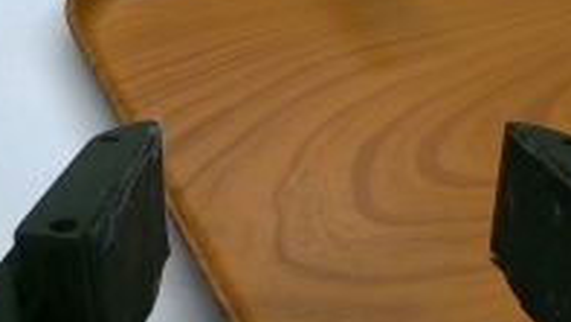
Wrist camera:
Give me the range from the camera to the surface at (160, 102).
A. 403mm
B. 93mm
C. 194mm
C.
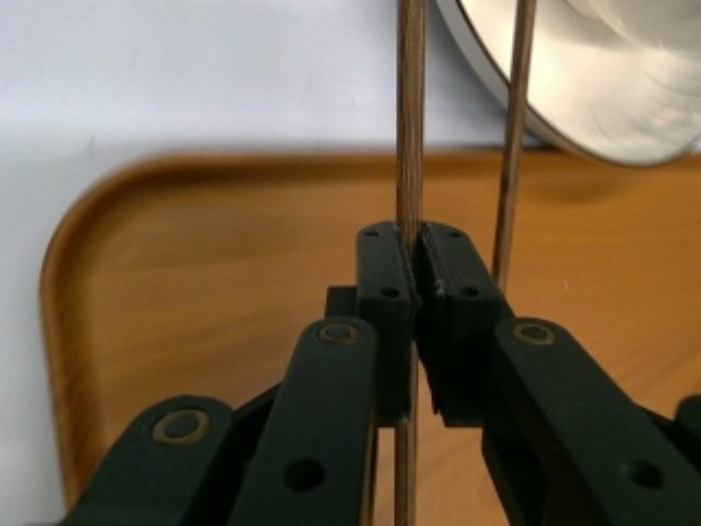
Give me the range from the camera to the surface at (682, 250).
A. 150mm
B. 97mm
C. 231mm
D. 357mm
C.
